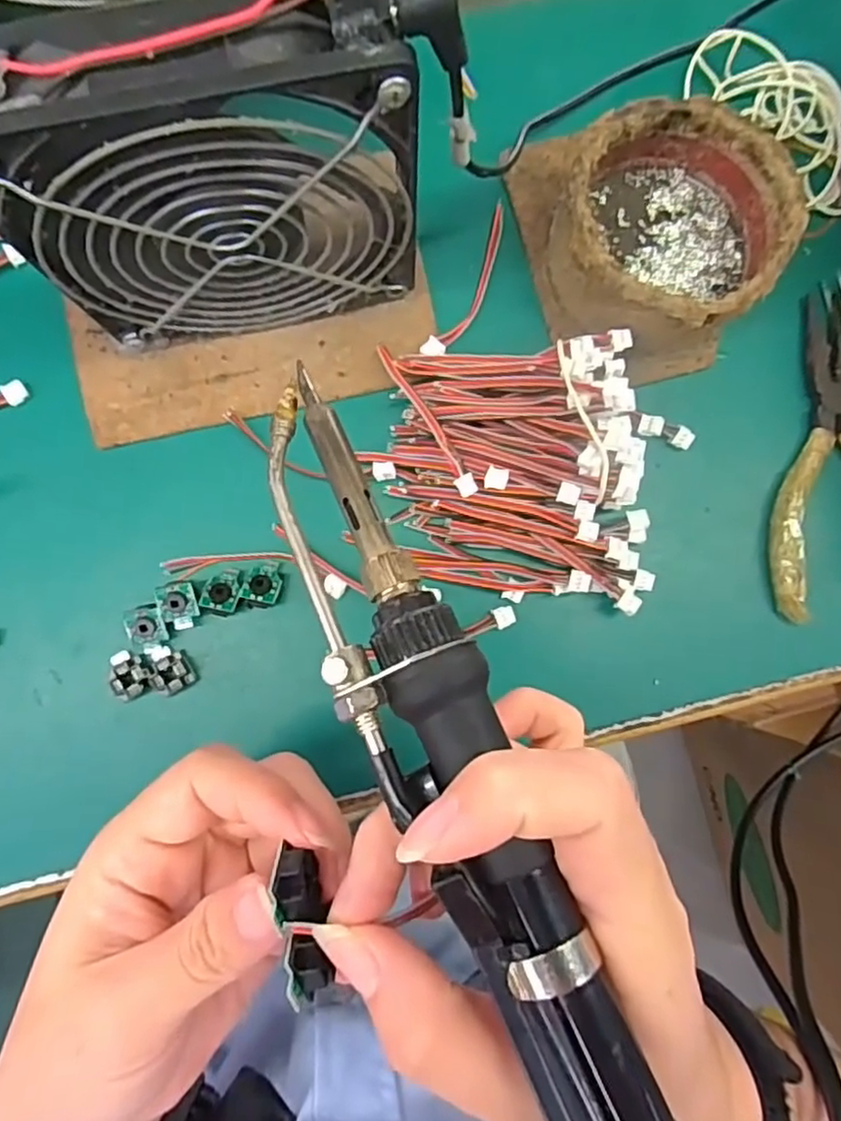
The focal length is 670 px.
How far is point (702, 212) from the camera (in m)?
0.236
